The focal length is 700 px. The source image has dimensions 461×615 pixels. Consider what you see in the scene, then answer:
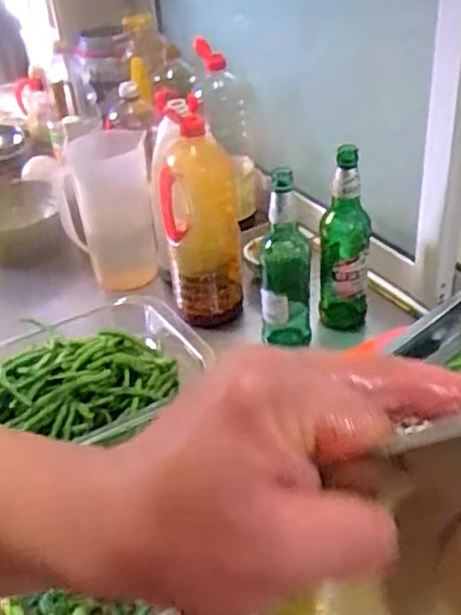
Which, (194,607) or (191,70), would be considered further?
(191,70)

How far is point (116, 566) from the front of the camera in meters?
0.23

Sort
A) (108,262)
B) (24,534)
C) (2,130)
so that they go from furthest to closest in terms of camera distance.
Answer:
(2,130)
(108,262)
(24,534)

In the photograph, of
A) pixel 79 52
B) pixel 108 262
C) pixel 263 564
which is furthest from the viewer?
pixel 79 52

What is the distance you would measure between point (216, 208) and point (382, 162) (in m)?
0.95

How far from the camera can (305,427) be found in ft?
0.73

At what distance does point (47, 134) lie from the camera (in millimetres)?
1488

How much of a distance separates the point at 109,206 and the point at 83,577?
91.9 centimetres

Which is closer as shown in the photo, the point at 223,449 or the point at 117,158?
the point at 223,449

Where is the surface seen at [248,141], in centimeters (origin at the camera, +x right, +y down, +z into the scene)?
(3.3, -31.5, 132.0)

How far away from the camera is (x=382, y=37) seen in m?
1.52

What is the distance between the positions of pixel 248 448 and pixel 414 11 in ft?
4.79

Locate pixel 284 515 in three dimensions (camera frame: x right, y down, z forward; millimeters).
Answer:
(16, 63, 213)

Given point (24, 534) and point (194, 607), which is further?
point (24, 534)

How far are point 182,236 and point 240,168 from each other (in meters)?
0.26

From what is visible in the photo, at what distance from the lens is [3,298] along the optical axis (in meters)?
1.27

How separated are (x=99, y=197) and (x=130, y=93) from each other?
9.37 inches

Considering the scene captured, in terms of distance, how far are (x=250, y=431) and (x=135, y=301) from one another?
2.735ft

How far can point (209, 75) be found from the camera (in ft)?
3.81

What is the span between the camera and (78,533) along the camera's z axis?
9.31 inches

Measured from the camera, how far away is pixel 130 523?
8.89 inches

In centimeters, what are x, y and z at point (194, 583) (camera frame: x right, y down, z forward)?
(-1.1, 8.7, 22.0)

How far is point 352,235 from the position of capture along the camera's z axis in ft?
3.21
